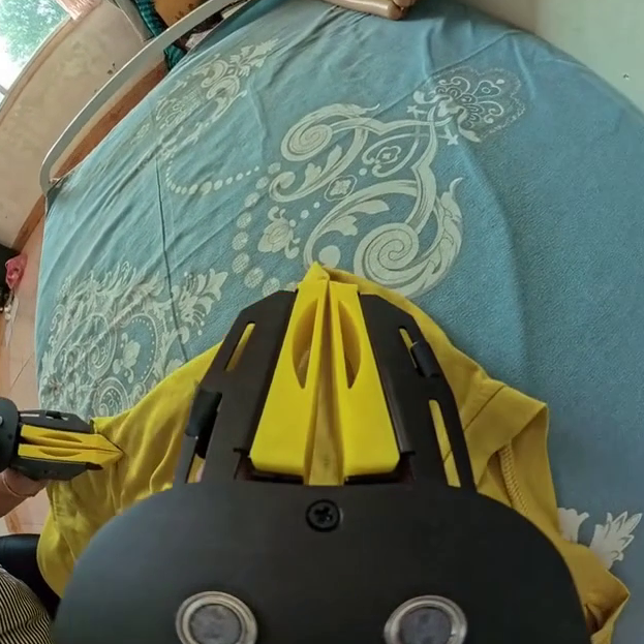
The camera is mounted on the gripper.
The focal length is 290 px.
Question: What distance separates the point at (566, 415) from the camera?
Answer: It's 17.2 cm away.

Question: Answer this for the image: the point at (551, 331) closer to the camera than the point at (481, 81)? True or false?
Answer: True.

Question: distance camera the point at (293, 152)
Answer: I'd estimate 31.6 cm.

Question: Please compute the straight-line distance between the point at (583, 254) and the point at (293, 152).
Answer: The distance is about 33.1 cm.

Question: depth of the point at (560, 298)
Answer: It's roughly 18.8 cm from the lens.

Question: Along the viewing direction, how far away is the point at (583, 254)?
Answer: The camera is 18.3 cm from the point at (583, 254).

Question: What is the depth value of the point at (523, 198)?
Answer: 21.0 cm, roughly.

